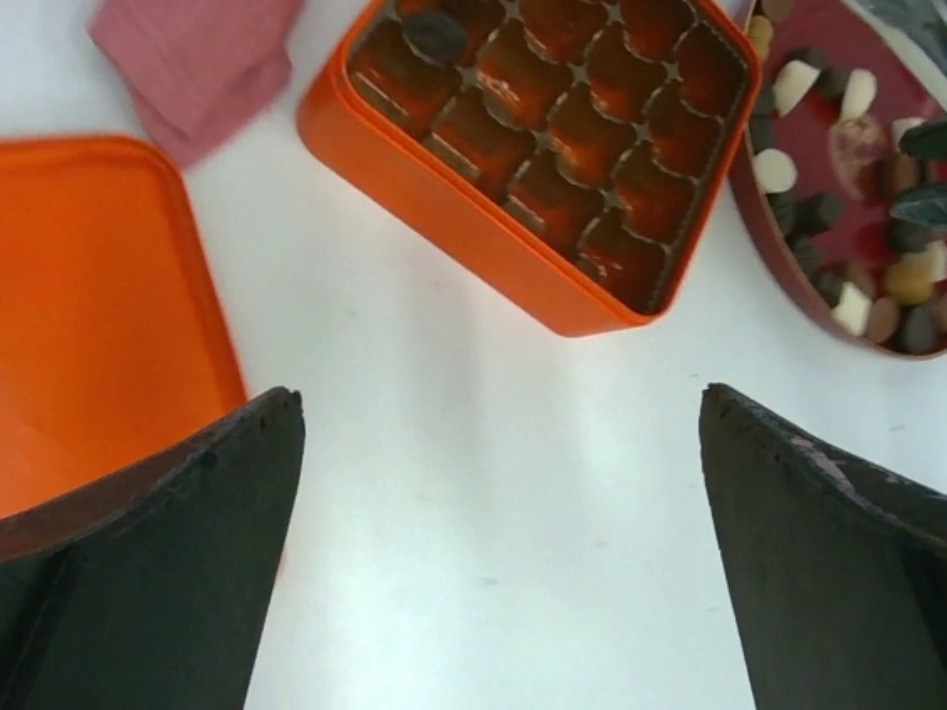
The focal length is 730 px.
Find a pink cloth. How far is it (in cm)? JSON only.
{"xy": [202, 4], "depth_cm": 26.8}
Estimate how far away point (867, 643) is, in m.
0.08
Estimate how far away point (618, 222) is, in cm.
34.9
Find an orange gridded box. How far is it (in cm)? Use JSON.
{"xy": [543, 148], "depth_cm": 32.4}
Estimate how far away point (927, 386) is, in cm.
53.3
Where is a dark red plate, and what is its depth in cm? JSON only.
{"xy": [830, 146], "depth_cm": 50.4}
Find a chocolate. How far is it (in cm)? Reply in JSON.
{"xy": [435, 31], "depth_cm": 30.9}
